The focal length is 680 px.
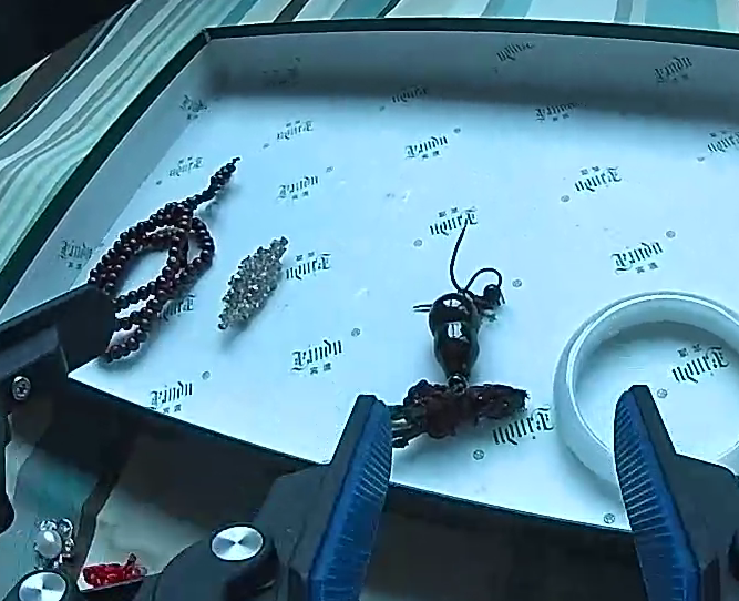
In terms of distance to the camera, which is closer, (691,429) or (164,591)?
(164,591)

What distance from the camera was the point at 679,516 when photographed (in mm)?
80

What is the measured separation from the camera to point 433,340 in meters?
0.215

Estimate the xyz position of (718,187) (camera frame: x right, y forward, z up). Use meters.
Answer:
(0.132, 0.231, 0.042)

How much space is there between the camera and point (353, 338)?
0.782 feet

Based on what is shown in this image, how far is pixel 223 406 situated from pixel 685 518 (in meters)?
0.182

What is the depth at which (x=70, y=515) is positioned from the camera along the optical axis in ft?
0.743

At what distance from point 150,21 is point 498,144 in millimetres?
371

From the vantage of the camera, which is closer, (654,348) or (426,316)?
(654,348)

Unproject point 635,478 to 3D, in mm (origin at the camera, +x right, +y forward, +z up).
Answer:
(41, 99, -29)

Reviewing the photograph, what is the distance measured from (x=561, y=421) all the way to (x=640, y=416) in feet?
0.285

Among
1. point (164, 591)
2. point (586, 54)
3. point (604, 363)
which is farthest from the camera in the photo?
point (586, 54)

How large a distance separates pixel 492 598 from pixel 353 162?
19.3 cm

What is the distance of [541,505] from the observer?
18.4 cm

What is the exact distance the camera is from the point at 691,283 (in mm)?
210

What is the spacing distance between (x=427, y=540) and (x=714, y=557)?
0.410ft

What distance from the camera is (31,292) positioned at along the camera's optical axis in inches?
11.01

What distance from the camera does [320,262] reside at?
0.869 ft

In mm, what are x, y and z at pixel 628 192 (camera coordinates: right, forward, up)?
(98, 242, 41)

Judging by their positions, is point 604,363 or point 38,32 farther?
point 38,32

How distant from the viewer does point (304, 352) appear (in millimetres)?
240

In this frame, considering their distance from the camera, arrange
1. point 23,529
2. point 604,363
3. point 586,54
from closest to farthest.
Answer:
point 604,363 < point 23,529 < point 586,54

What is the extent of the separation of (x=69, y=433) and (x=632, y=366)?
211mm
